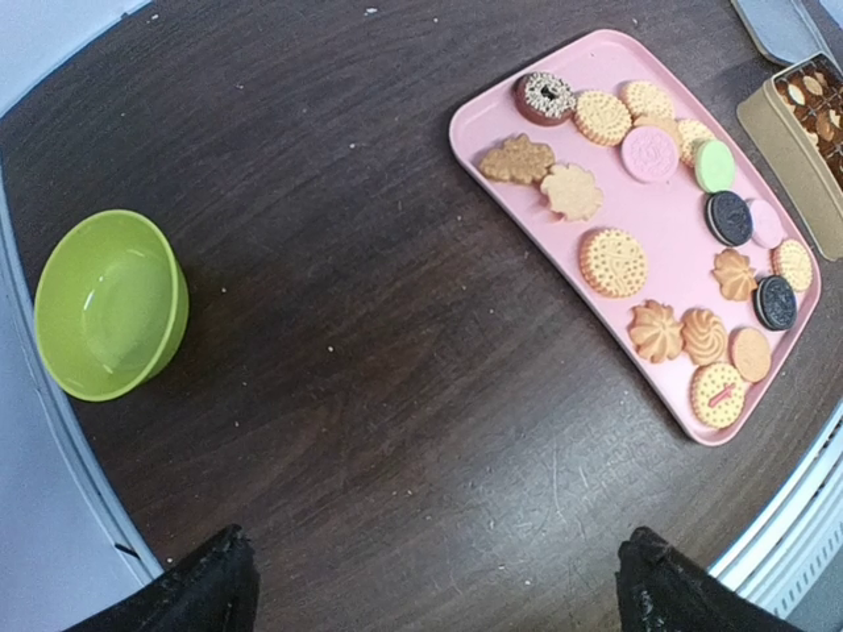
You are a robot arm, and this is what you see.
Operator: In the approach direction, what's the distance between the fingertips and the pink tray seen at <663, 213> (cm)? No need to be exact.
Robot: 24 centimetres.
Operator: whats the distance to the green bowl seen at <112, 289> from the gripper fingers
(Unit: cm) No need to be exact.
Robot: 28 centimetres.
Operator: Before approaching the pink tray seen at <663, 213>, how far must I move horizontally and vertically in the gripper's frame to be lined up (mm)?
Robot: Right: 169 millimetres, up: 44 millimetres.
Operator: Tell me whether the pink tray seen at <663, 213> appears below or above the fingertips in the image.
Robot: Above.
